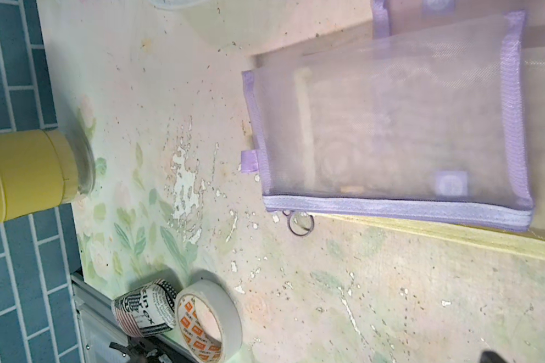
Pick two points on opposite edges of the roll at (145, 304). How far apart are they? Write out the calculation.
Real span ≈ 6.2 cm
Opposite edges: (139, 286), (157, 334)
Apparent span = √((157 - 139)² + (334 - 286)²) = 51 px
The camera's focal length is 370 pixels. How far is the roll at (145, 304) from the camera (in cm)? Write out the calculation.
Distance = focal length · real span / apparent span = 370 · 6.2 / 51 = 45.0 cm
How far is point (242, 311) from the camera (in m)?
0.415
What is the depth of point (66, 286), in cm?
69.9
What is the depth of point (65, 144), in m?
0.541
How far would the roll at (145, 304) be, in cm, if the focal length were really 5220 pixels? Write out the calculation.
Distance = focal length · real span / apparent span = 5220 · 6.2 / 51 = 634.6 cm
